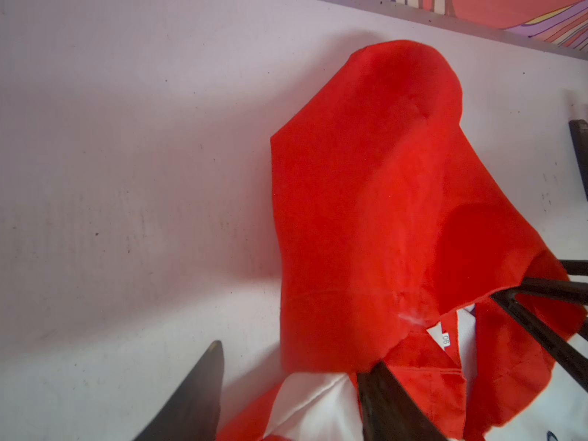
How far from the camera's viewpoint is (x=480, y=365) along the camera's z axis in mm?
193

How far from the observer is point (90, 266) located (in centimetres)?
11.6

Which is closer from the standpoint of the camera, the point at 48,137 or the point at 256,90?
the point at 48,137

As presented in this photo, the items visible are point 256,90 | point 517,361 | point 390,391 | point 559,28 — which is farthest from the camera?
point 559,28

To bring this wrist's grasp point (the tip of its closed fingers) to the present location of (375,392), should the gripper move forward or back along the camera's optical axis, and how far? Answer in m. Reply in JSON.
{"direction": "back", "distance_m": 0.020}

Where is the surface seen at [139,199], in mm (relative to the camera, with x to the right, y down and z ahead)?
(-82, -11, 128)

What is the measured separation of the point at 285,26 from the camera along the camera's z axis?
0.179 meters

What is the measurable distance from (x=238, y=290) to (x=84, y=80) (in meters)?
0.133

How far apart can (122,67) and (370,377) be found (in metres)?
0.182

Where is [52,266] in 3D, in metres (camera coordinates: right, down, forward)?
(-0.112, 0.020, 0.111)

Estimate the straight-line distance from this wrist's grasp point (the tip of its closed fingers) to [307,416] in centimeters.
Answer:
5.8

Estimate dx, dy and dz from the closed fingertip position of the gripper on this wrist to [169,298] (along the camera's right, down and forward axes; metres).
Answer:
(-0.063, -0.011, 0.032)

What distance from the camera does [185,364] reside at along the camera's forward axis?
128 millimetres

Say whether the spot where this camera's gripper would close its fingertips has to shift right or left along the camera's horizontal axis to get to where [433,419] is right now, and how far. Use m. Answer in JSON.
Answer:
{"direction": "right", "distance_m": 0.091}

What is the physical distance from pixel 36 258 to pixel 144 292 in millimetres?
48

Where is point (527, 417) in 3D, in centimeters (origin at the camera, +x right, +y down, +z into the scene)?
(20.2, 16.0, 22.1)

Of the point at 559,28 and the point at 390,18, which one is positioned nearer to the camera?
the point at 390,18

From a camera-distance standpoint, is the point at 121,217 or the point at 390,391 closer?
the point at 390,391

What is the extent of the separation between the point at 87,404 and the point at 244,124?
0.157 metres

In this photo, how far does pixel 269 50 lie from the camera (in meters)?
0.171

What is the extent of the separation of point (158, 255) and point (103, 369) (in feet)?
0.175

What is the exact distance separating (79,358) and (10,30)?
0.152 meters

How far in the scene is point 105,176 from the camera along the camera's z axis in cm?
12.3

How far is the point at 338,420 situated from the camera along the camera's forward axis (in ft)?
0.451

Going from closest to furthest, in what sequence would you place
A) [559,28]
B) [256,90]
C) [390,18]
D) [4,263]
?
[4,263]
[256,90]
[390,18]
[559,28]

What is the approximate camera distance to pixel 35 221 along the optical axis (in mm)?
110

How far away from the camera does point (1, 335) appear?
0.333ft
